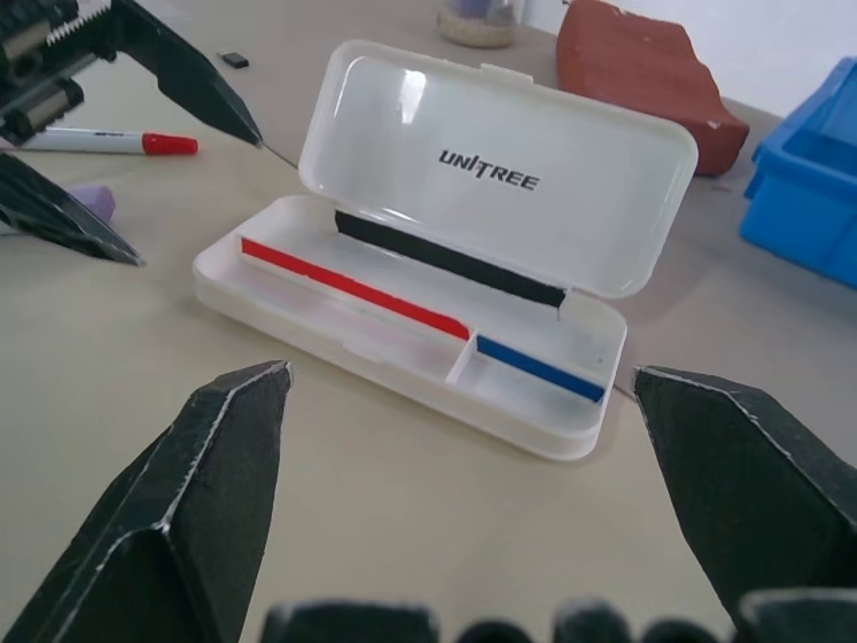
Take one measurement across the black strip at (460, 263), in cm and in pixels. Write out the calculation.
Real span ≈ 13.0 cm
Edge pixels: (335, 219), (563, 300)
Span in pixels = sqrt((563 - 335)^2 + (300 - 219)^2) = 242 px
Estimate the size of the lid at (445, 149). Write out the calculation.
Real span ≈ 19.3 cm
Edge pixels: (316, 108), (671, 222)
Span in pixels = sqrt((671 - 316)^2 + (222 - 108)^2) = 373 px
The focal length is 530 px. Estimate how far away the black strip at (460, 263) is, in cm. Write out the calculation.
Depth = focal length * real span / span in pixels = 530 * 13.0 / 242 = 28.5 cm
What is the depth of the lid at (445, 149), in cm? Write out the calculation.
Depth = focal length * real span / span in pixels = 530 * 19.3 / 373 = 27.4 cm
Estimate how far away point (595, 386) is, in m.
0.233
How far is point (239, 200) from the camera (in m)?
0.326
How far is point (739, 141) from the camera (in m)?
0.383
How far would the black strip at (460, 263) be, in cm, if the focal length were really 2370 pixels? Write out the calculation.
Depth = focal length * real span / span in pixels = 2370 * 13.0 / 242 = 127.3 cm
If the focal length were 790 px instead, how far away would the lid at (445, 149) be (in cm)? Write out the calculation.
Depth = focal length * real span / span in pixels = 790 * 19.3 / 373 = 40.9 cm
